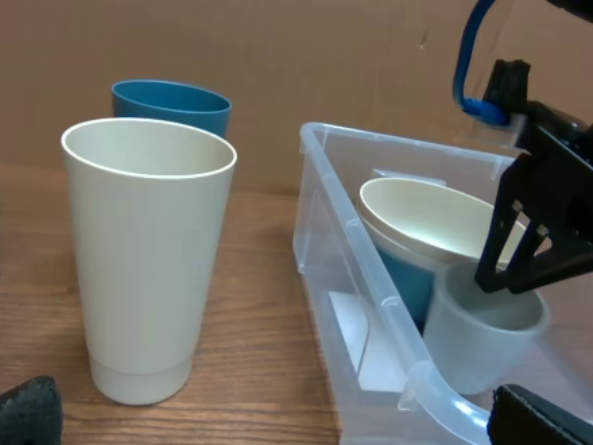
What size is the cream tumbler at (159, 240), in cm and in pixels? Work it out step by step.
Actual span ≈ 17.5 cm
Opposite edges: (145, 119), (177, 388)
Span in the image = √((177 - 145)² + (388 - 119)²) = 271 px
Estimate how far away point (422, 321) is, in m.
0.385
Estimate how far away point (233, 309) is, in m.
0.390
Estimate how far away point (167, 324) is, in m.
0.252
